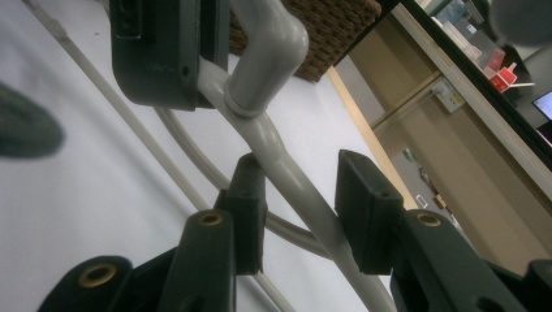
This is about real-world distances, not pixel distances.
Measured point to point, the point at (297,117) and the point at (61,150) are 22 centimetres apart.
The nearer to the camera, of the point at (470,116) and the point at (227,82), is the point at (227,82).
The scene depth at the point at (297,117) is 32 centimetres.
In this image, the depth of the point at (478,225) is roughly 128 centimetres.
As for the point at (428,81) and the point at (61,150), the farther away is the point at (428,81).
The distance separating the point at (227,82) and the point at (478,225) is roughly 157 centimetres.
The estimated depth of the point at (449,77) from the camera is 136 centimetres.
